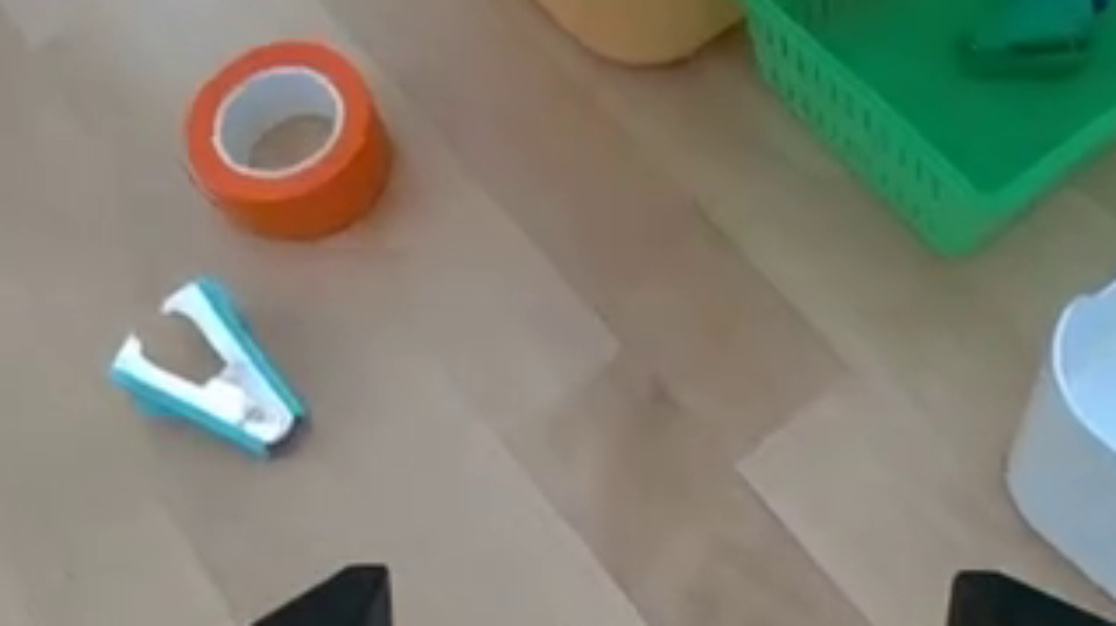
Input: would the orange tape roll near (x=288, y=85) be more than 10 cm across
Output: No
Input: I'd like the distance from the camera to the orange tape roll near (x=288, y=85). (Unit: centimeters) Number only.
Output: 37.4
